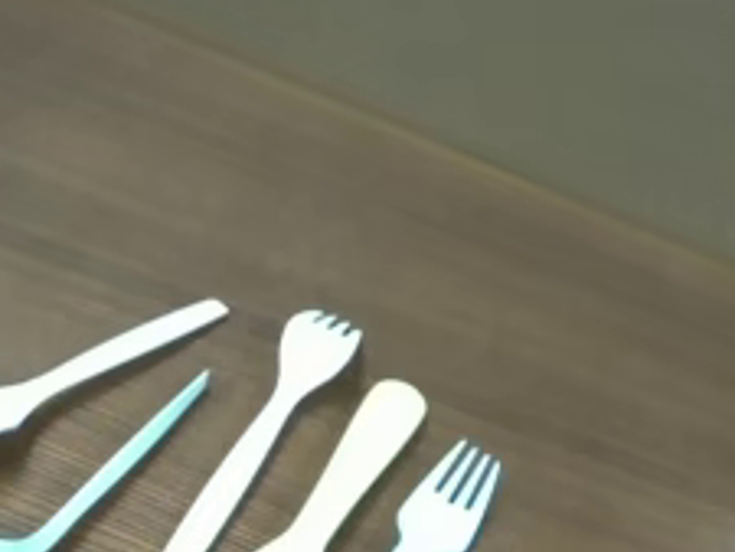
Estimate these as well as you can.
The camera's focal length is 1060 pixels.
camera-to-point (697, 200) distance: 61.5 cm.
which farther point (501, 298) or point (586, 129): Point (586, 129).
point (181, 197) distance from lens: 48.7 cm.
point (80, 292) camera range: 40.5 cm.
point (432, 200) depth estimate: 56.7 cm.
